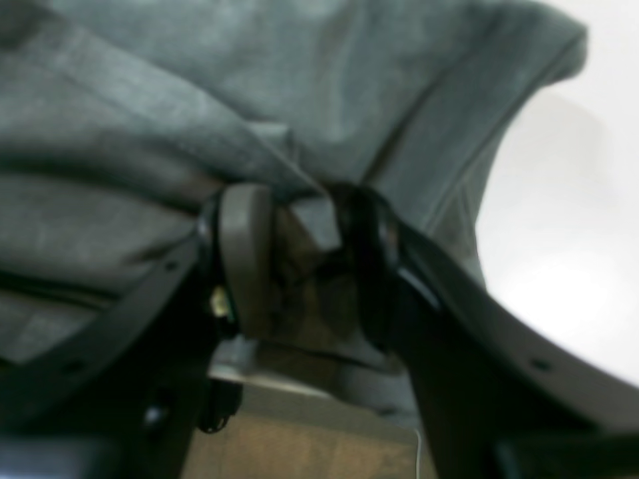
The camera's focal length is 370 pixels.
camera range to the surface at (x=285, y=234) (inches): 3.8
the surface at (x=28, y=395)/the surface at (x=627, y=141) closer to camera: surface at (x=28, y=395)
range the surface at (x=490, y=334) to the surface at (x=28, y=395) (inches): 2.7
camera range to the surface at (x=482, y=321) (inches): 2.5
